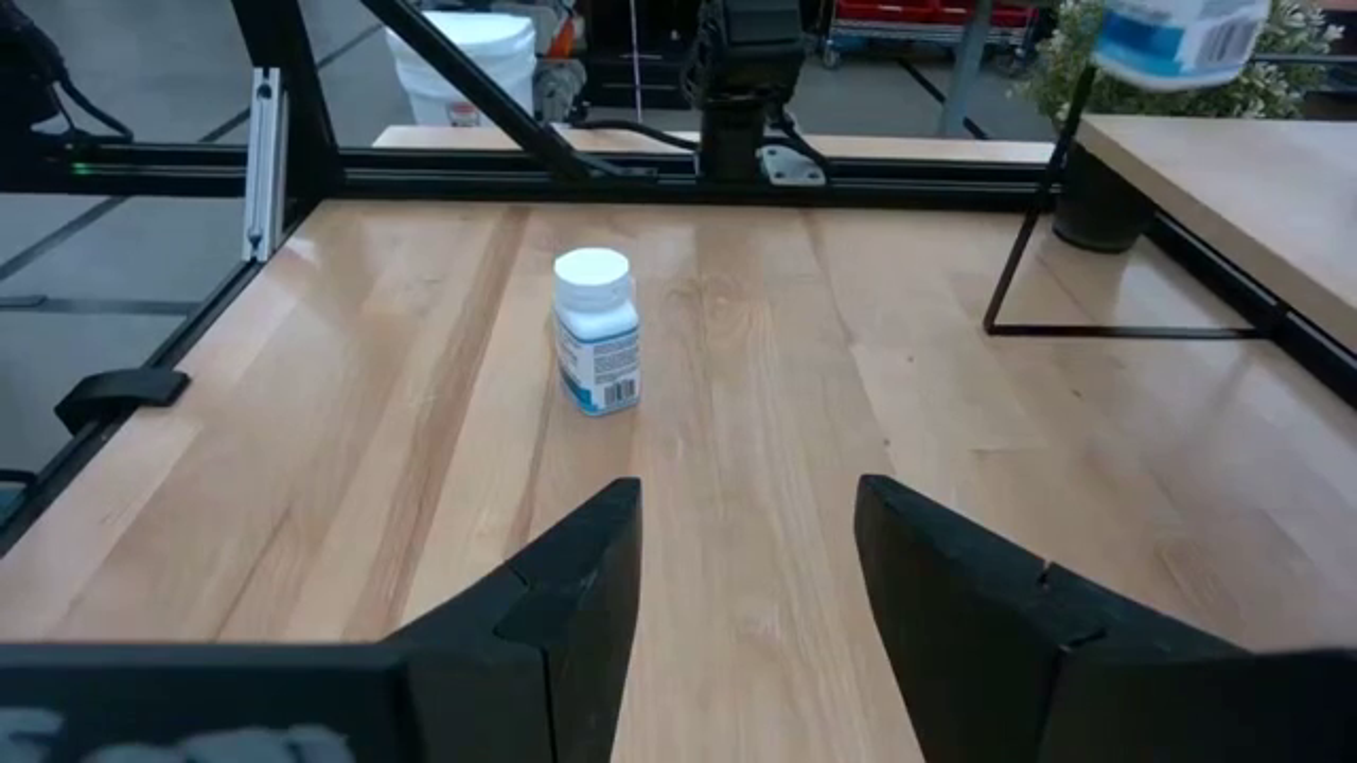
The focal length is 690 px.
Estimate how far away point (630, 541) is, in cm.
8.9
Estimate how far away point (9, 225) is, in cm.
224.4
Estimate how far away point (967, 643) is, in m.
0.072
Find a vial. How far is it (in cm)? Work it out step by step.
Pixel: (596, 310)
Edge pixels: (592, 248), (600, 413)
Apparent span = √((600 - 592)² + (413 - 248)²) = 165 px
True span ≈ 9.2 cm
Distance from the camera = focal length × true span / apparent span = 690 × 9.2 / 165 = 38.5 cm
